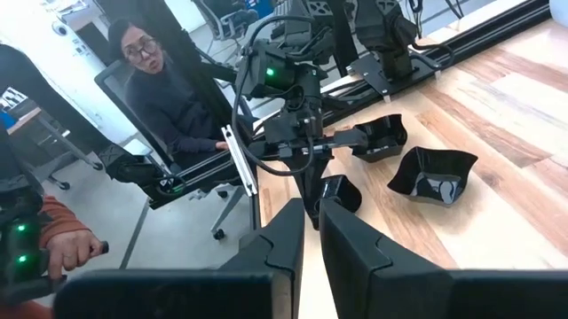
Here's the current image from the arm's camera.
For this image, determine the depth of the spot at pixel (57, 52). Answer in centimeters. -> 317.3 cm
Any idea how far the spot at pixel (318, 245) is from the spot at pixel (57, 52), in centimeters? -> 397.6 cm
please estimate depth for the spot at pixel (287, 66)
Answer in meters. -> 0.400 m
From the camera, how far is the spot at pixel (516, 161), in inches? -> 14.4 in
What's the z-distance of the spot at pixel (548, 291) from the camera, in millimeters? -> 35 mm
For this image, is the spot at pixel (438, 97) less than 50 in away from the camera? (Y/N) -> Y
